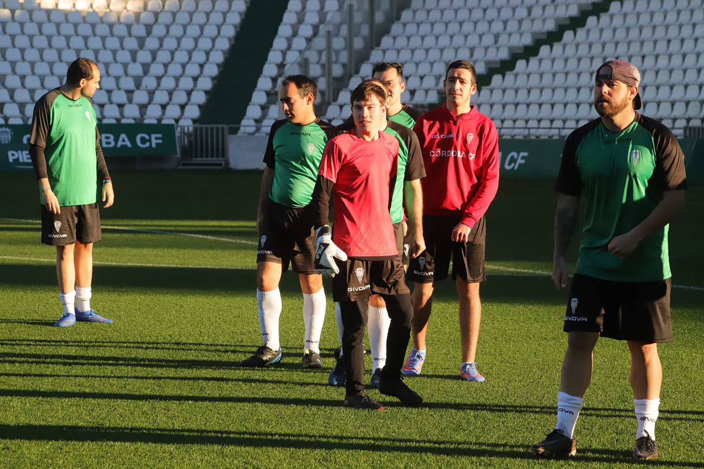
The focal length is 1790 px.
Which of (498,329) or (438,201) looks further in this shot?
(498,329)

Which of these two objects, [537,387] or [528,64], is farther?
[528,64]

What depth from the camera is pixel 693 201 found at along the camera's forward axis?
3125cm

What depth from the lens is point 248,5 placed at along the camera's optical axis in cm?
6181

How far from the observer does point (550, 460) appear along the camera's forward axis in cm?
753

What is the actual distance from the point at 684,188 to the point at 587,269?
0.55 metres

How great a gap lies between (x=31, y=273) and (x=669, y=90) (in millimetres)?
31314

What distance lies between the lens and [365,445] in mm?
7902

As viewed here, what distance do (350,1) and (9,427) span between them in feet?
167

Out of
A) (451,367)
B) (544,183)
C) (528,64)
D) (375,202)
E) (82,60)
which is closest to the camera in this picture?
(375,202)

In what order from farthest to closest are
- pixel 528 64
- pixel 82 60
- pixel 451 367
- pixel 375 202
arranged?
pixel 528 64, pixel 82 60, pixel 451 367, pixel 375 202

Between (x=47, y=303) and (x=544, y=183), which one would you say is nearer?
(x=47, y=303)

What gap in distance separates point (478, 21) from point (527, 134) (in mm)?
9199

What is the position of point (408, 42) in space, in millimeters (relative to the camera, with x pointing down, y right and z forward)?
(-6017, 1769, 56031)

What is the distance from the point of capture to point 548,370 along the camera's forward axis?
1057 centimetres

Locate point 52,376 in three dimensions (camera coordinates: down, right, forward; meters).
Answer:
(0.80, -1.69, 10.11)

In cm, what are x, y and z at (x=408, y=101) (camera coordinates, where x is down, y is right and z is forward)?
(-398, 169, 5366)

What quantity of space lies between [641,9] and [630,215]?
4427cm

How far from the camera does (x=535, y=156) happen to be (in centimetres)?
4156

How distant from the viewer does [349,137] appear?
8.78 metres

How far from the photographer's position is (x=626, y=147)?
7.29 metres

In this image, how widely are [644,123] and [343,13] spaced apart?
1872 inches

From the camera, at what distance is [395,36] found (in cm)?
5672
